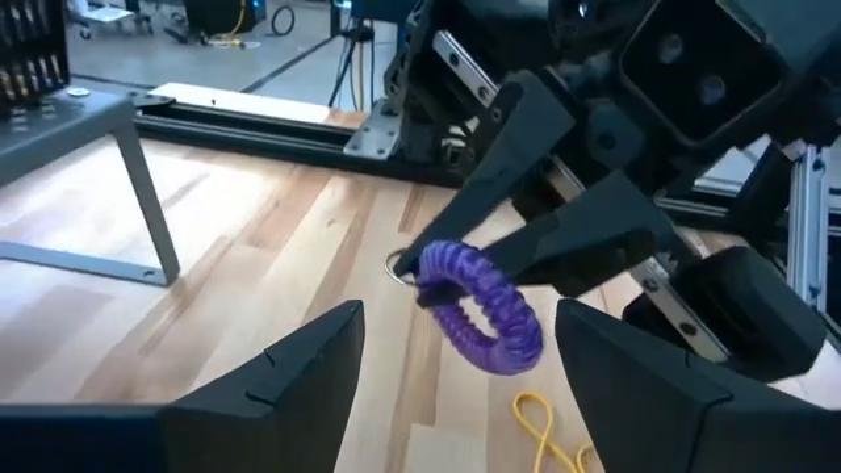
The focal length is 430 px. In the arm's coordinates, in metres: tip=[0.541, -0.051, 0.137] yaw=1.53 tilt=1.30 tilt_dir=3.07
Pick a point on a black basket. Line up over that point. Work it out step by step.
Black basket: pixel (33, 41)
Going straight down, the gripper lands: below the image
Offset right in the image ≈ -0.194 m
Offset up in the image ≈ 0.133 m
Image right, in the arm's axes = (cos(yaw), sin(yaw)) = (cos(1.53), sin(1.53)) = (0.041, 0.999)
Image up, in the arm's axes = (-sin(yaw), cos(yaw)) = (-0.999, 0.041)
Move = offset right × image right + offset up × image up = -0.194 × (0.041, 0.999) + 0.133 × (-0.999, 0.041) = (-0.141, -0.188) m
New position = tip + move = (0.541, -0.051) + (-0.141, -0.188) = (0.400, -0.239) m
Length of the move = √((-0.141)² + (-0.188)²) = 0.235 m
Lined up before moving (within 0.02 m)? 0.235 ≥ 0.02, so no
